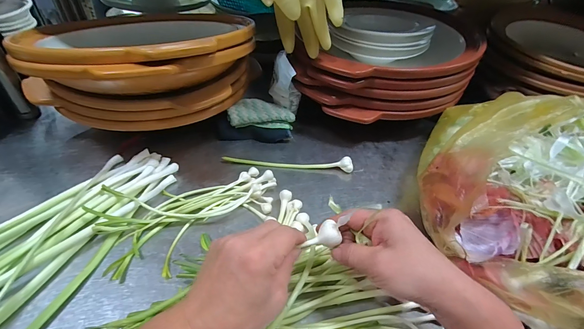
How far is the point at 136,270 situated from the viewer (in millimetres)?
347

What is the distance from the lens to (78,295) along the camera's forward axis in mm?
318

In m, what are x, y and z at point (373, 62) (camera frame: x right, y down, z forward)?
(0.172, -0.216, 0.611)

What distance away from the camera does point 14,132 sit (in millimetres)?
533

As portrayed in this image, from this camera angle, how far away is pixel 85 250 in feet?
1.18

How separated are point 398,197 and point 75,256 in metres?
0.46

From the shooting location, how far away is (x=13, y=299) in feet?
0.98

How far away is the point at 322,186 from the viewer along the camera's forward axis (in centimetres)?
47.7

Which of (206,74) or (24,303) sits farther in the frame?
(206,74)

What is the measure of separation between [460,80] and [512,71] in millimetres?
211

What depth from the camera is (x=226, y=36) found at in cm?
39.6

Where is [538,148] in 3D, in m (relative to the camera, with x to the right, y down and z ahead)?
(0.332, -0.022, 0.390)

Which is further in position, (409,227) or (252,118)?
(252,118)

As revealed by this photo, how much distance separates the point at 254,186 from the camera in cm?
42.9

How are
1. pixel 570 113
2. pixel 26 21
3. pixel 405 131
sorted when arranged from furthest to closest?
pixel 26 21
pixel 405 131
pixel 570 113

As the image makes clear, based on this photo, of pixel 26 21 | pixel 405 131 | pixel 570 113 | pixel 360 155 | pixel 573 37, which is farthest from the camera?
pixel 26 21

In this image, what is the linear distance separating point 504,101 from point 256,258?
45.1 centimetres

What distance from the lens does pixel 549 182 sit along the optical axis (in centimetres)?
35.9

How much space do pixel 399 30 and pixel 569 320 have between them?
20.75 inches

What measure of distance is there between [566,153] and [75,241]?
0.64 meters

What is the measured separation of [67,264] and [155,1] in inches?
31.78

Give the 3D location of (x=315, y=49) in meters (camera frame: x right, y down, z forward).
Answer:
(0.039, -0.191, 0.482)

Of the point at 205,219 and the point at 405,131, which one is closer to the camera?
the point at 205,219
